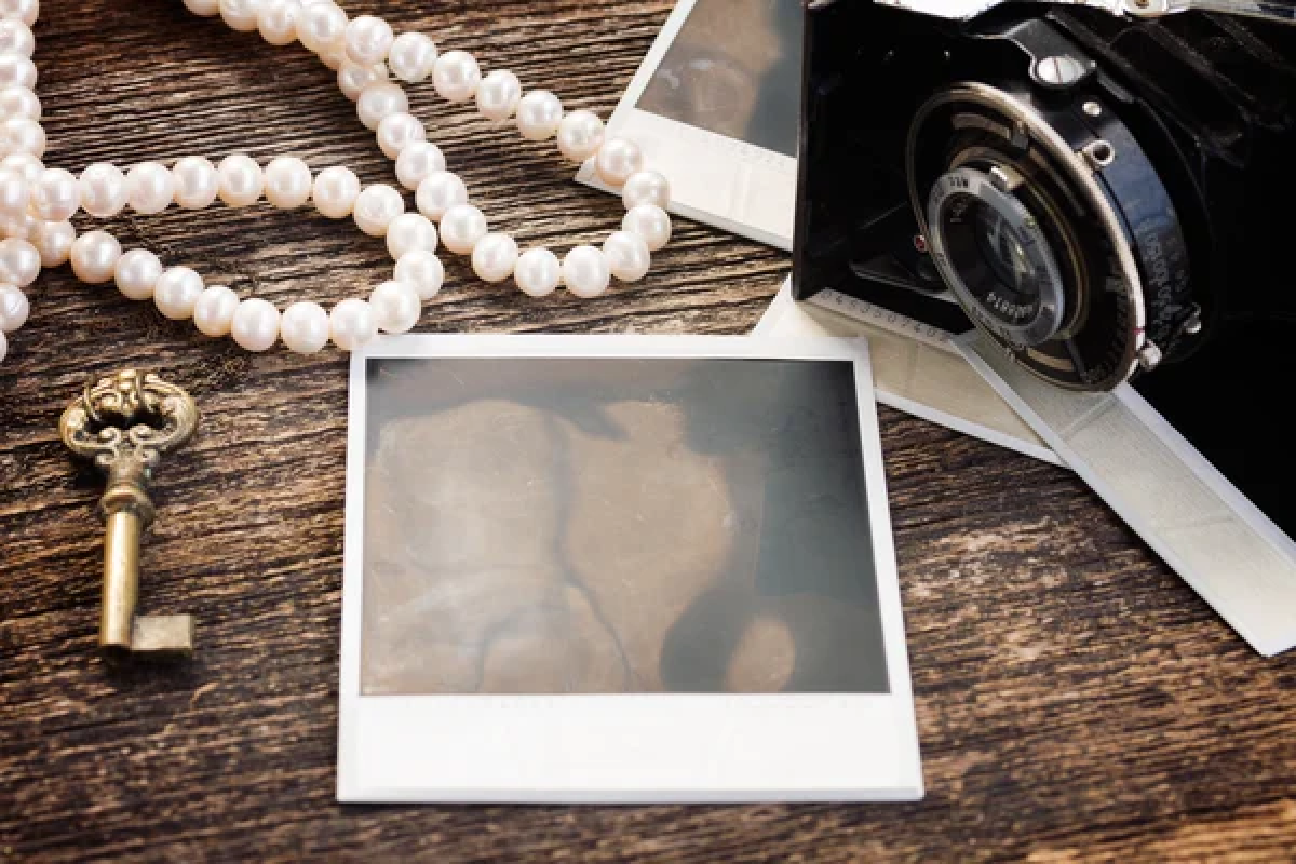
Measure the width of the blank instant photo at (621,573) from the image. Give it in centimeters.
9.0 centimeters
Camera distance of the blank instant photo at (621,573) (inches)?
15.3 inches
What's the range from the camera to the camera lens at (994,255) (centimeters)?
38.8 centimeters
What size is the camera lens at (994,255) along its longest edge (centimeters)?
3.1 centimeters
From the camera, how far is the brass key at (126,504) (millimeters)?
384 millimeters
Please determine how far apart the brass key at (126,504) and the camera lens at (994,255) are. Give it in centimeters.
14.7 centimeters
